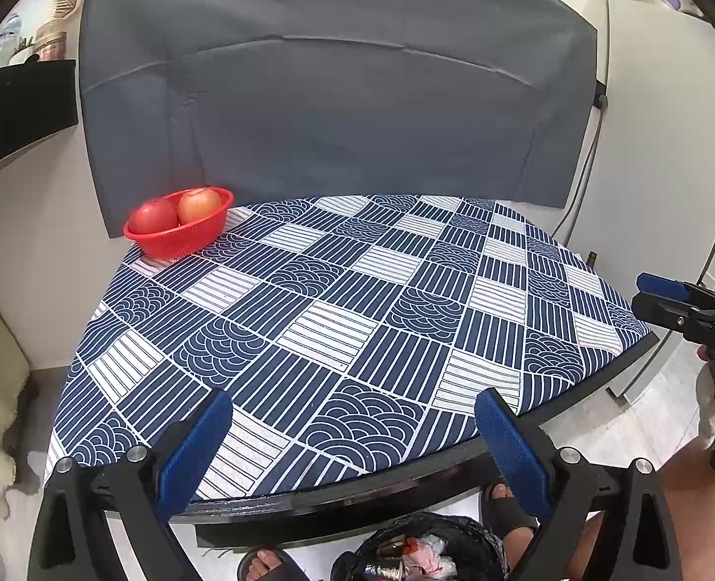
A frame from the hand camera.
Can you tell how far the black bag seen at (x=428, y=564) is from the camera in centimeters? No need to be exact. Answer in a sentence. From where the picture was taken, the black bag seen at (x=428, y=564) is about 35 centimetres away.
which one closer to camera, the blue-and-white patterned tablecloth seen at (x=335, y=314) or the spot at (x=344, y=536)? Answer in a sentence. Between the blue-and-white patterned tablecloth seen at (x=335, y=314) and the spot at (x=344, y=536), the one that comes first in depth is the blue-and-white patterned tablecloth seen at (x=335, y=314).
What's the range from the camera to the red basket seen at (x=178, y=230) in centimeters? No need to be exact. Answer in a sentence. The distance from the camera to the red basket seen at (x=178, y=230) comes out to 38 centimetres.
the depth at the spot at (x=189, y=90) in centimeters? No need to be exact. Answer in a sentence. In camera coordinates, the spot at (x=189, y=90) has a depth of 40 centimetres.
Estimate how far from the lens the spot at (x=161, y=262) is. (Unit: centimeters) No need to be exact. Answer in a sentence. The camera sees the spot at (x=161, y=262) at a depth of 42 centimetres.
